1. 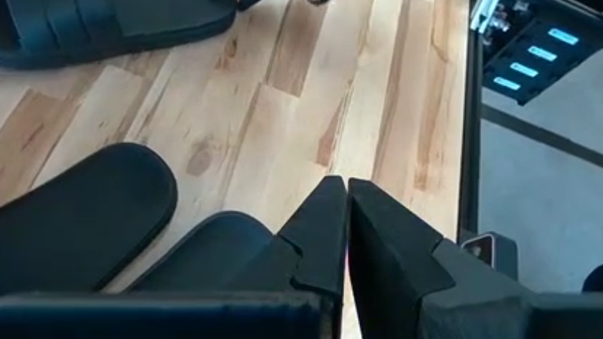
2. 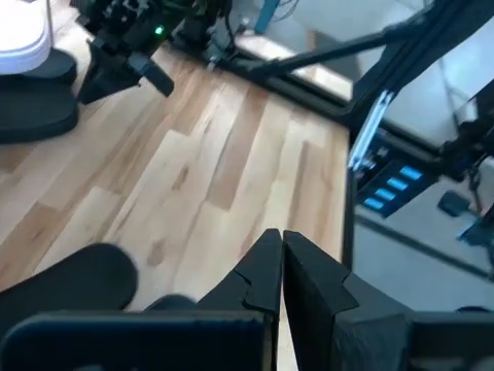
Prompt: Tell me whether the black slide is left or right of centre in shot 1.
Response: Left

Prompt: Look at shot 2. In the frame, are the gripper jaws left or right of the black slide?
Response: Right

